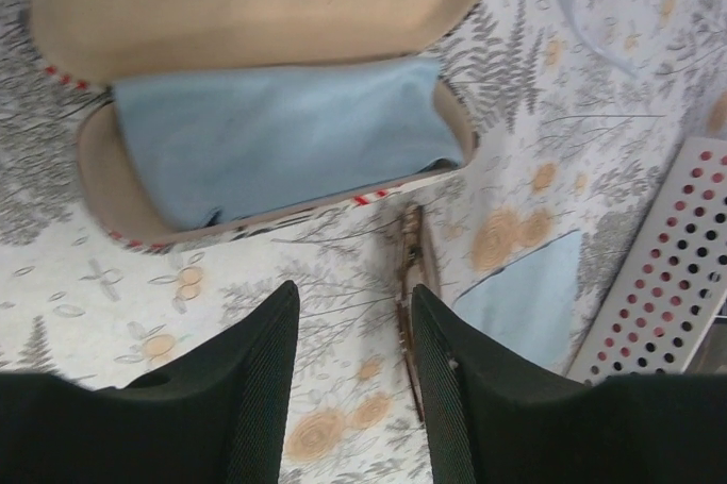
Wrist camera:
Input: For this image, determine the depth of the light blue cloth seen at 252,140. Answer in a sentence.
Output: The light blue cloth seen at 252,140 is at a depth of 17.4 centimeters.
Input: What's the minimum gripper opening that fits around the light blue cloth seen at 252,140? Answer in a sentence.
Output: The light blue cloth seen at 252,140 has a width of 5.4 centimeters.
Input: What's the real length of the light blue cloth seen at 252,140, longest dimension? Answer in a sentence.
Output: In the real world, the longest dimension of the light blue cloth seen at 252,140 is about 13.1 centimeters.
